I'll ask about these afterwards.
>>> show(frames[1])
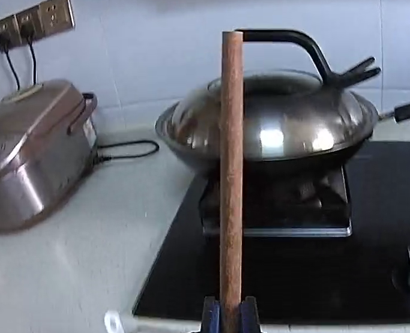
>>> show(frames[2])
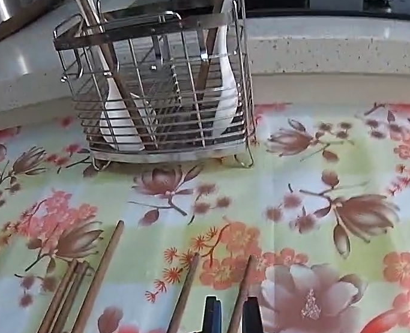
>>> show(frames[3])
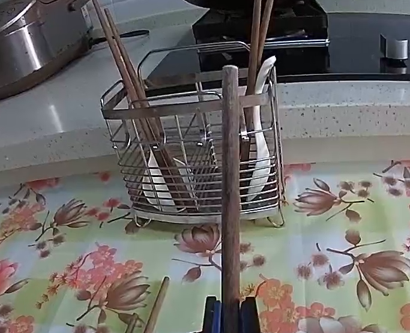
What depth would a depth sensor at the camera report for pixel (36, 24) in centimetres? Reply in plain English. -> Around 64.0 centimeters.
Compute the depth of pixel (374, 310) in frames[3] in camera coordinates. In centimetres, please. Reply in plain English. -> About 26.3 centimeters from the camera.
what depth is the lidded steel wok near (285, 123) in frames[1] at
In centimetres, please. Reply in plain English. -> 43.0 centimeters.
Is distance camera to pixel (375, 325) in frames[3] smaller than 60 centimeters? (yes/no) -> Yes.
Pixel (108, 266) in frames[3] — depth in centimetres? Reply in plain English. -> 36.5 centimeters, roughly.
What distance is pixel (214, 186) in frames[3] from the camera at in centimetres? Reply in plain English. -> Roughly 36.5 centimeters.
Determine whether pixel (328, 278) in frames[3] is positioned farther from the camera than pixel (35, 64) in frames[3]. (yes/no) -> No.
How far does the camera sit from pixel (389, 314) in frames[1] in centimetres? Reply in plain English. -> About 34.9 centimeters.
